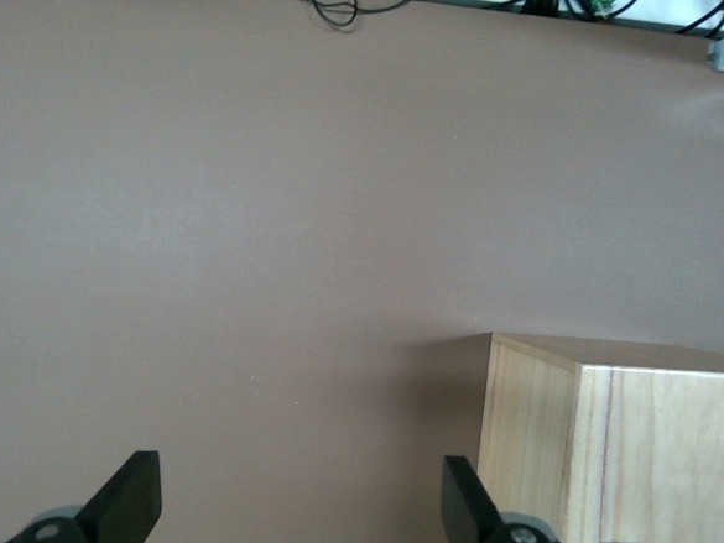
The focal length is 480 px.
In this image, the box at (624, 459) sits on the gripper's right.
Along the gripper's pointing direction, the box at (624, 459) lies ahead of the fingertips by 10.1 inches.
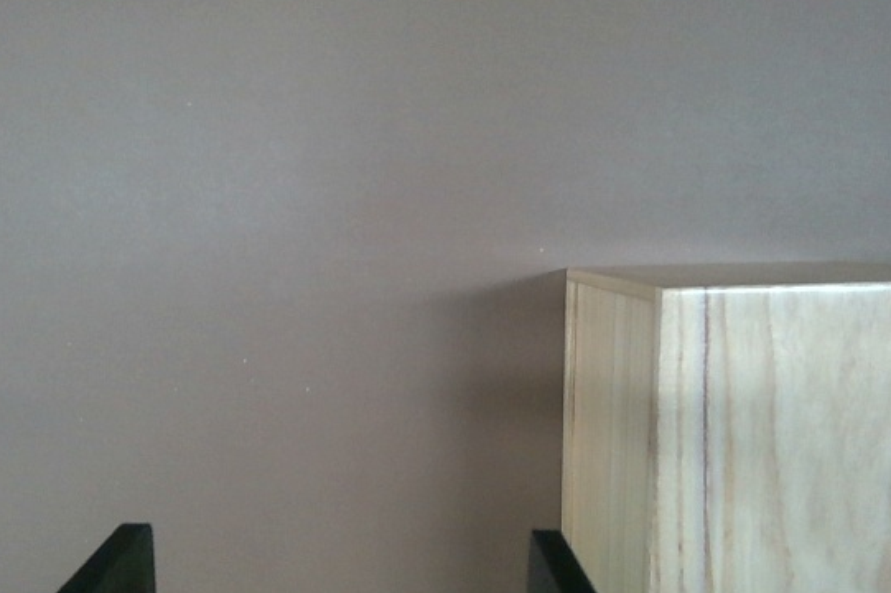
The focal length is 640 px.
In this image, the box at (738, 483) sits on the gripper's right.
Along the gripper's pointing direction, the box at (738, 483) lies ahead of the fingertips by 9.5 inches.
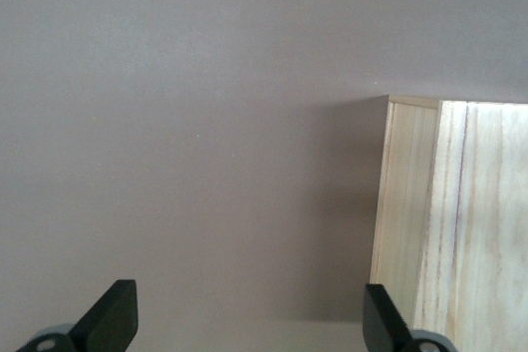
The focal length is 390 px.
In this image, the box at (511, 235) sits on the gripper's right.
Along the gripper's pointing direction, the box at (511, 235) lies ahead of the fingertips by 11.0 inches.
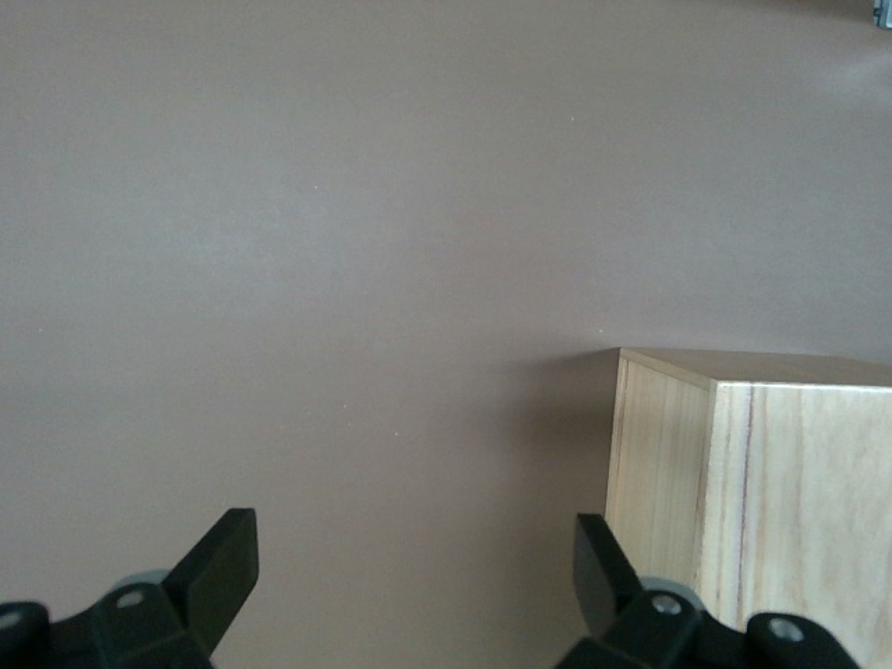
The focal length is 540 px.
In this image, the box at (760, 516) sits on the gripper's right.
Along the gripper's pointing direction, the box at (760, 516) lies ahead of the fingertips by 9.7 inches.
